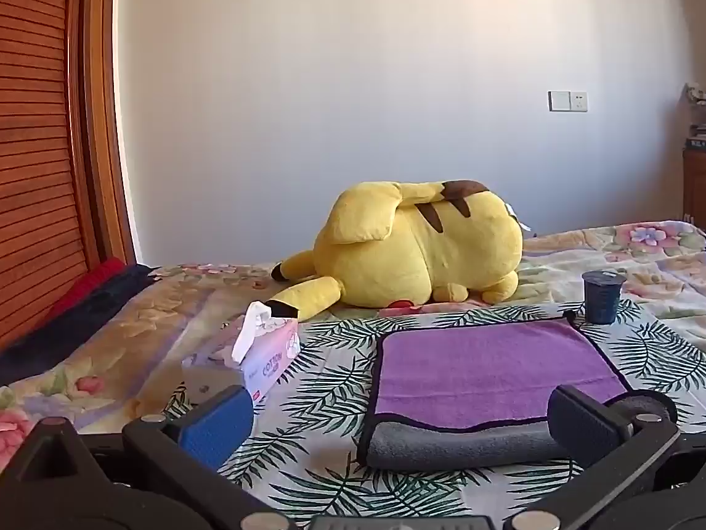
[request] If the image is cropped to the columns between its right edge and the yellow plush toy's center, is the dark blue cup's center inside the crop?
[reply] yes
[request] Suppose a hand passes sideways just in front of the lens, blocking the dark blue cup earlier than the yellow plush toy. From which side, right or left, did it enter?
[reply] right
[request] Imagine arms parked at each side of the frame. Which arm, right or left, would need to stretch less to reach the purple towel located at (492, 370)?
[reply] right
